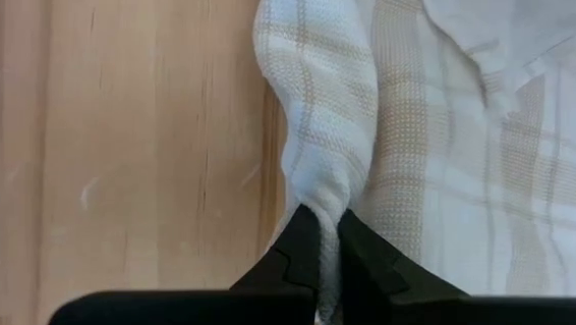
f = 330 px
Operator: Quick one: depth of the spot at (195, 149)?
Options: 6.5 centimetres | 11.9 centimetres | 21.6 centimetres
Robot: 11.9 centimetres
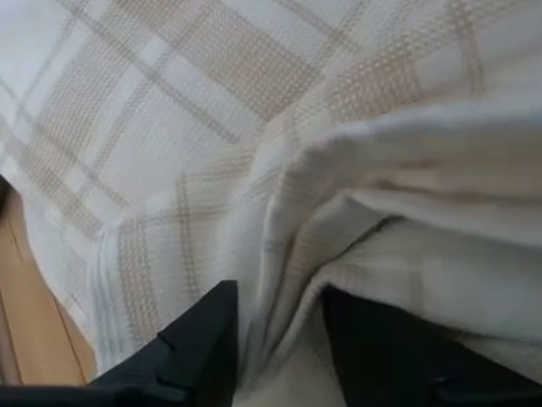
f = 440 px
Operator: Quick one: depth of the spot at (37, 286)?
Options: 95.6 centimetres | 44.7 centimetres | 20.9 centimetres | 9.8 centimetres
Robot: 20.9 centimetres
